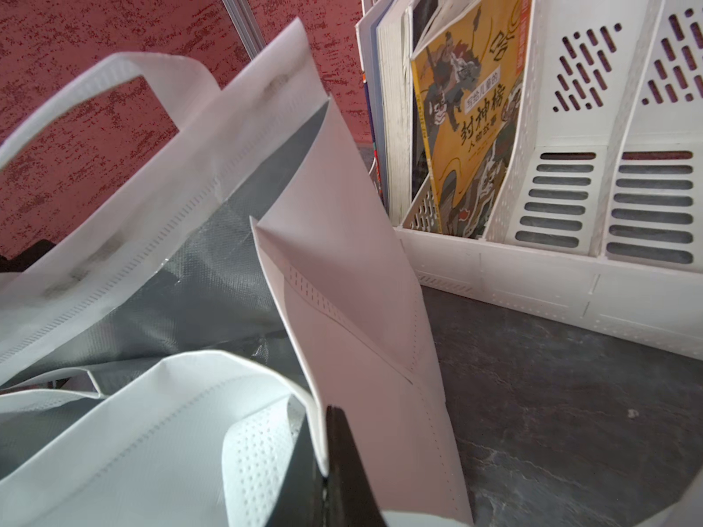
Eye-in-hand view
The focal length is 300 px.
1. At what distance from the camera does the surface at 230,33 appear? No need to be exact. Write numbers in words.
Five hundred eighty-seven millimetres
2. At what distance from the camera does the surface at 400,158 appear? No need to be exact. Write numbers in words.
Three hundred fifty-two millimetres
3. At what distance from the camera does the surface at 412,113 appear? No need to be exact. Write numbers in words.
Three hundred four millimetres
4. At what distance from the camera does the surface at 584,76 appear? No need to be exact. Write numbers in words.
Three hundred seventy millimetres
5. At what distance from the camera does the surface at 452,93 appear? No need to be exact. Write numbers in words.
Two hundred fifty-one millimetres
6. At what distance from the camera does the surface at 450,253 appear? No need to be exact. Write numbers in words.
Three hundred seven millimetres
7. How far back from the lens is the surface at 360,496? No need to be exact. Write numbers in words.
Sixty-three millimetres
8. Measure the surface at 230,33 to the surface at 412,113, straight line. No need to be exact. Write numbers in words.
Five hundred twenty-three millimetres
